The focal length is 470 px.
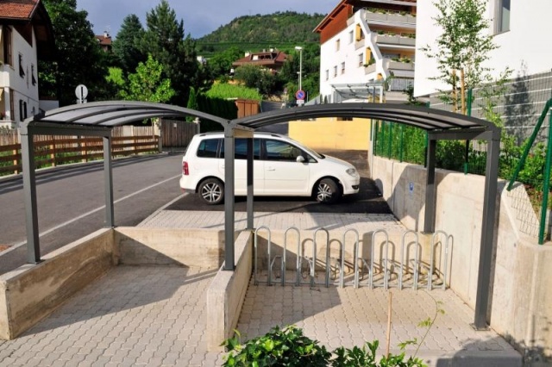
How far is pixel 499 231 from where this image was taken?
16.7ft

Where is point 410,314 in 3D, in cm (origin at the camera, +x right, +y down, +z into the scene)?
(166, 162, 575)

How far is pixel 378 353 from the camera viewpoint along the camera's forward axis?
4512 mm

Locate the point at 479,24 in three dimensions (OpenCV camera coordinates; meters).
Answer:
(5.05, -3.94, 11.51)

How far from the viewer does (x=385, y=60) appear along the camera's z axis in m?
33.0

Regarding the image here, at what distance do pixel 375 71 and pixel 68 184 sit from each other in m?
25.1

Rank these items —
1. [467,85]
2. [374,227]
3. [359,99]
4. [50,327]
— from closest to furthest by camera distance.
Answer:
[50,327] < [374,227] < [467,85] < [359,99]

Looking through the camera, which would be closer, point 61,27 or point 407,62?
point 407,62

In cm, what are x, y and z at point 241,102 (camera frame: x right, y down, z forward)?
(-372, -867, 4950)

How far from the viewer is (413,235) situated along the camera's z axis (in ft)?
24.2

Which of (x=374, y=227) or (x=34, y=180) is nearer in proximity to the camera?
(x=34, y=180)

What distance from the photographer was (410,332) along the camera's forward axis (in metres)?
5.12

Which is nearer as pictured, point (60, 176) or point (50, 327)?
point (50, 327)

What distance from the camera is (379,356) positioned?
439cm

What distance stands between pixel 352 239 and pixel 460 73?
6.96m

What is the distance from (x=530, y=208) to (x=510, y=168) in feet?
5.80

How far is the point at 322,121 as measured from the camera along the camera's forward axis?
1019 inches

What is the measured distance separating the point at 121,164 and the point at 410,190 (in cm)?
1790

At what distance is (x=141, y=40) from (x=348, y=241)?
4738cm

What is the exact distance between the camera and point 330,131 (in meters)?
24.6

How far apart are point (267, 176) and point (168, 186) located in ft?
17.2

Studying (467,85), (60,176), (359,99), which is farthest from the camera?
(359,99)

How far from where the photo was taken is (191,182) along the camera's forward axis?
1168 cm
